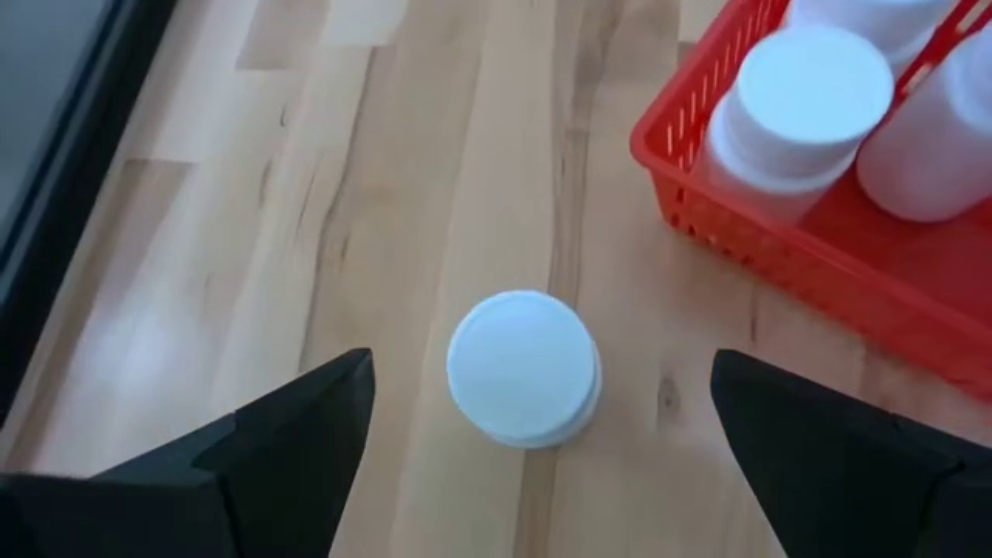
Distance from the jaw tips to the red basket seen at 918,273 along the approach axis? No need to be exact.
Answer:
about 7 cm
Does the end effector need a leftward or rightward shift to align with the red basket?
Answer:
right
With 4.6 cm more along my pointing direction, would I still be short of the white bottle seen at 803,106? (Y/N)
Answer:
N
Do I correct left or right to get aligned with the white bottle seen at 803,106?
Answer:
right
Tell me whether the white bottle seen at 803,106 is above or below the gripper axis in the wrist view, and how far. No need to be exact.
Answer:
5 cm up
